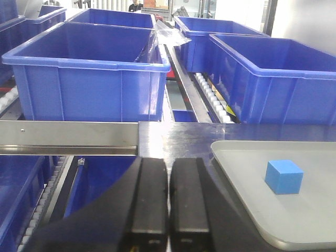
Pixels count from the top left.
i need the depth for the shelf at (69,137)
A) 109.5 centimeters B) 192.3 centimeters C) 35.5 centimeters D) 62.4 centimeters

D) 62.4 centimeters

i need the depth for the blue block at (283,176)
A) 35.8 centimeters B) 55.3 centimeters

A) 35.8 centimeters

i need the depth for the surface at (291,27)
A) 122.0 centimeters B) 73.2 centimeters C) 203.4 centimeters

A) 122.0 centimeters

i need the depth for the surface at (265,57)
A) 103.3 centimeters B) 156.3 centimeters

A) 103.3 centimeters

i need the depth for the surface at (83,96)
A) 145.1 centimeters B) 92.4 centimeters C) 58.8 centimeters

C) 58.8 centimeters

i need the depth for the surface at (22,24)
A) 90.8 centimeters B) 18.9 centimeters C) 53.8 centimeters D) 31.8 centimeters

A) 90.8 centimeters

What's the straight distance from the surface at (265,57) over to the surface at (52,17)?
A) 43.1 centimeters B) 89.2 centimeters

B) 89.2 centimeters

